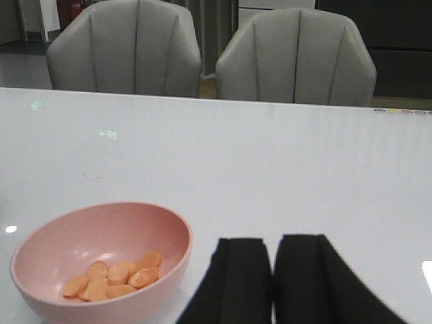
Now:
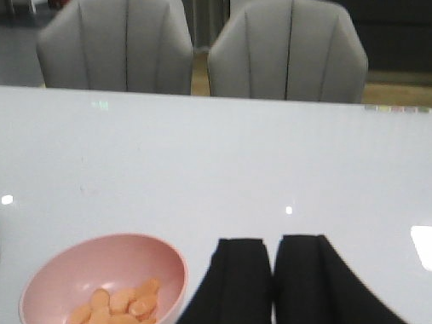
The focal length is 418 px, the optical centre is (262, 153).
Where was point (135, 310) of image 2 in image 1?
[136, 281]
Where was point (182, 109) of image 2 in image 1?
[189, 107]
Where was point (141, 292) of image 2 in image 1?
[142, 264]
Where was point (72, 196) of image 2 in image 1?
[74, 180]
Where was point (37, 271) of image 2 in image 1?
[33, 233]
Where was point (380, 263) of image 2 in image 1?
[396, 246]
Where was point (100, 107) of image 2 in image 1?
[106, 104]
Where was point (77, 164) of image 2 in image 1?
[81, 152]
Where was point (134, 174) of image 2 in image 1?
[138, 162]
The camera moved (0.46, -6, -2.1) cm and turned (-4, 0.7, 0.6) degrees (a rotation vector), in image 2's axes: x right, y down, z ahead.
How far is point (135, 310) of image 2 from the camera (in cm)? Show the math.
Match in image 1: (136, 281)
Lens distortion: small
Corrected for the turn = (136, 281) rotated by (4, -0.7, -0.6) degrees = (134, 251)
Shift in y = 251 - 310 = -59 px
Pixels from centre = 251 - 153 = 98 px
Depth = (focal length × move down - pixels from centre × move ahead) / shift = (418 × (-6) - 98 × (-2.1)) / (-59) = (-2508 - (-205.8)) / (-59) = -2302.2 / (-59) = 39.0 cm
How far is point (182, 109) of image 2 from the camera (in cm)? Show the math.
Match in image 1: (189, 107)
Lens distortion: small
Corrected for the turn = (189, 107) rotated by (4, -0.7, -0.6) degrees = (182, 78)
Shift in y = 78 - 109 = -31 px
Pixels from centre = 78 - 153 = -75 px
Depth = (focal length × move down - pixels from centre × move ahead) / shift = (418 × (-6) - (-75) × (-2.1)) / (-31) = (-2508 - 157.5) / (-31) = -2665.5 / (-31) = 86.0 cm
